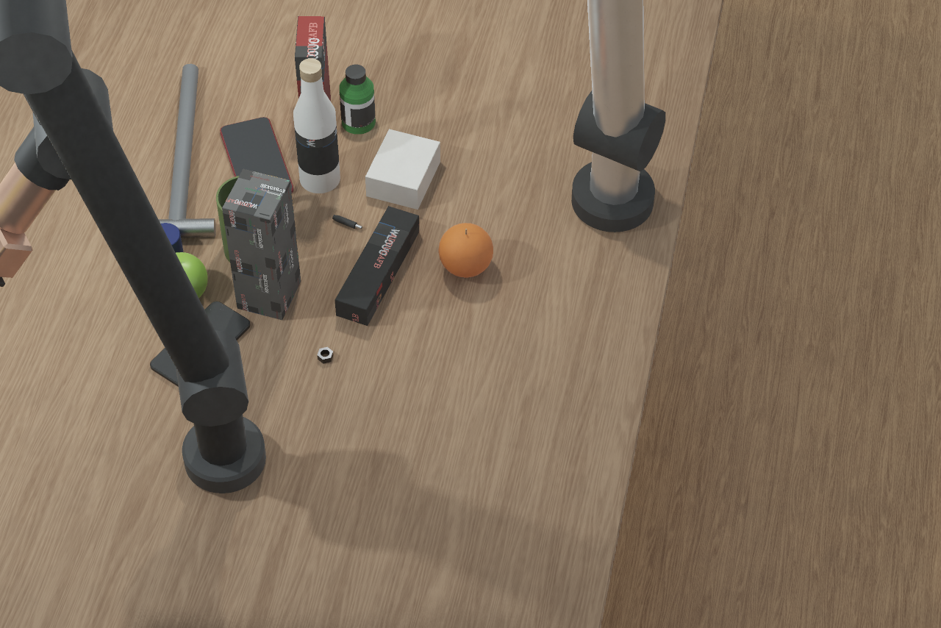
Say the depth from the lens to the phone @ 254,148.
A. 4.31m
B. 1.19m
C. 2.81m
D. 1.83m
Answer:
C. 2.81m
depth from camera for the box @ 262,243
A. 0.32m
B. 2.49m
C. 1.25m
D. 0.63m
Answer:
B. 2.49m
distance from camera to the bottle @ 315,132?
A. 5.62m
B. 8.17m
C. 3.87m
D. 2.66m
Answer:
D. 2.66m
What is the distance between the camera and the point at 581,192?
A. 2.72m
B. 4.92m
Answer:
A. 2.72m
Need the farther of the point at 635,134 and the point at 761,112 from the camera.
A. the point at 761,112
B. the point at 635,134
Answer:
A. the point at 761,112
